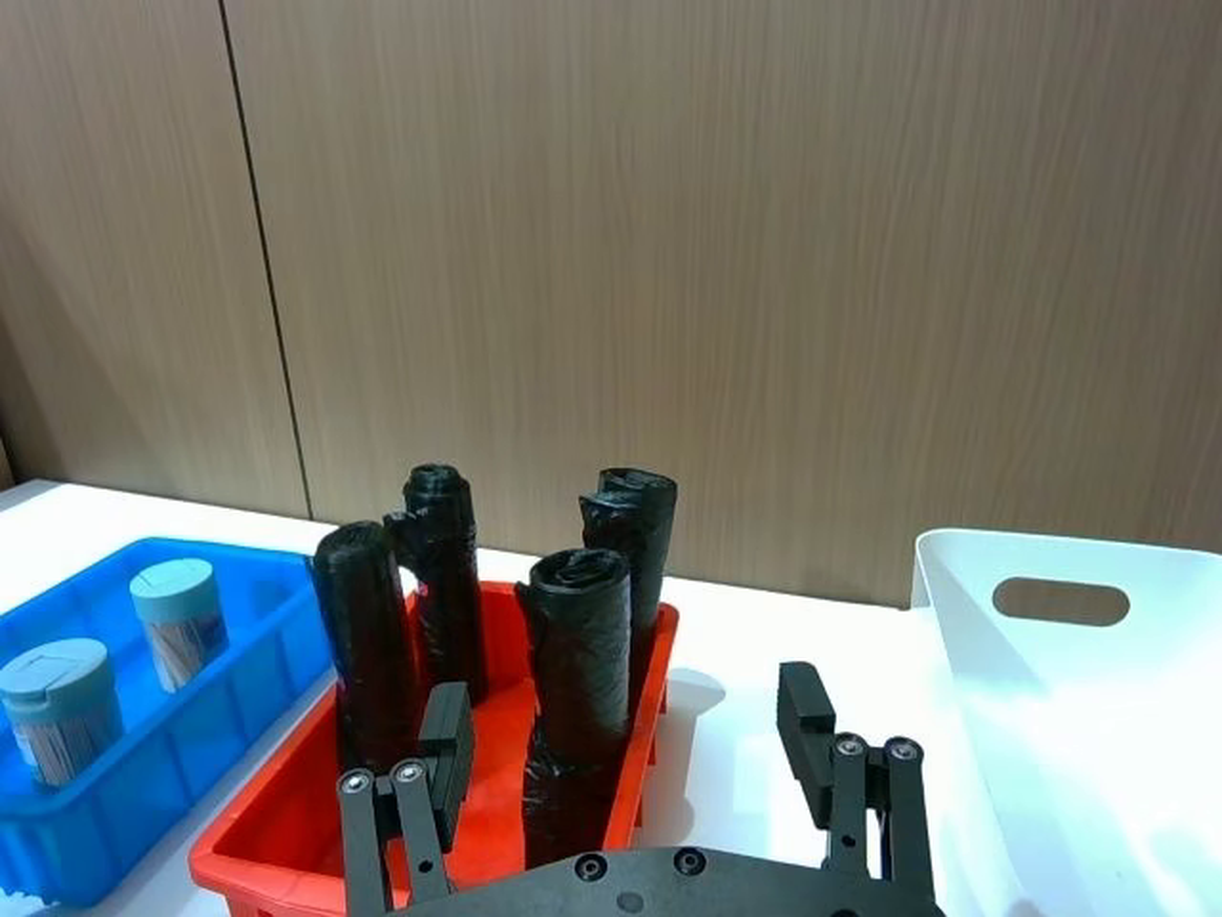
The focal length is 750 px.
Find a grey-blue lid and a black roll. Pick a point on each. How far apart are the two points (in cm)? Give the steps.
Grey-blue lid: pixel (58, 679), depth: about 39.5 cm
Black roll: pixel (358, 587), depth: about 36.0 cm
Difference in the image plane: about 18.1 cm
Depth difference = 39.5 - 36.0 = 3.5 cm
Total distance = sqrt(difference in the image plane^2 + depth difference^2) = sqrt(18.1^2 + 3.5^2) = 18.4 cm
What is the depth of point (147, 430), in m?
0.80
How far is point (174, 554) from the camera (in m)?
0.57
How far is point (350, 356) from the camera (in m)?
0.69
